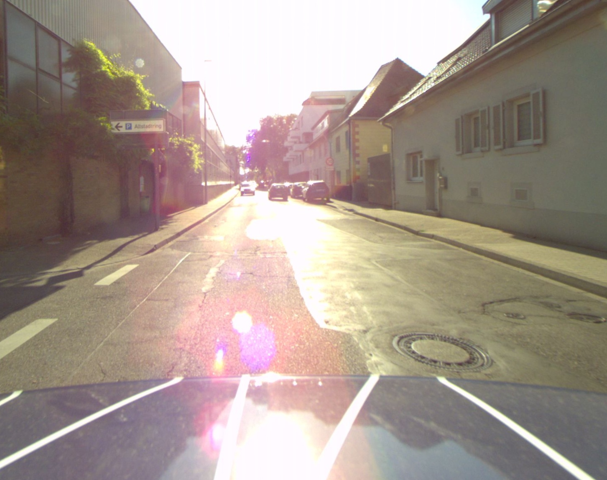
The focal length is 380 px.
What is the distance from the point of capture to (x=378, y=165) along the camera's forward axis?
23.5 m

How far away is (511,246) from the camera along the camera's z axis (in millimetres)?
9323

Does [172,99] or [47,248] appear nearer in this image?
[47,248]

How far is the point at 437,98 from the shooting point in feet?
46.6

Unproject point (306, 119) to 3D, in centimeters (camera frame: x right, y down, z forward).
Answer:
(14, -1867, 5758)

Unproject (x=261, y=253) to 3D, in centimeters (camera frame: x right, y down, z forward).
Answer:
(-104, 28, 892)

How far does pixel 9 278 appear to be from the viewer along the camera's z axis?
21.1ft

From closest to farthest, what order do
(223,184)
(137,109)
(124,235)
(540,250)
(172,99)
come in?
(540,250) → (124,235) → (137,109) → (172,99) → (223,184)

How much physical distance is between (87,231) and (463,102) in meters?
12.5

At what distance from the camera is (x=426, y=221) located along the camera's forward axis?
13.9m

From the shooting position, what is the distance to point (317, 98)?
2399 inches

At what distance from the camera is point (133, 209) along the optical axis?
14.6 m

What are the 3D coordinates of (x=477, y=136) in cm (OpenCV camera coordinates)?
(532, -331, 1257)

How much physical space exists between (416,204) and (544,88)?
27.7 ft

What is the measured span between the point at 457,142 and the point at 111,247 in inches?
437

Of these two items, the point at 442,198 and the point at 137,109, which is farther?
the point at 442,198

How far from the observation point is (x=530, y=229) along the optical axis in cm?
1016

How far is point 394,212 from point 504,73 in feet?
25.7

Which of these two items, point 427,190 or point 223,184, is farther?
point 223,184

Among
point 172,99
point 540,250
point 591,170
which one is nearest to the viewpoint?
point 591,170

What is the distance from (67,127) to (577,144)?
37.4ft

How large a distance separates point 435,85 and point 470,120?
1.70 meters

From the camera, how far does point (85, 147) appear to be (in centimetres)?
881
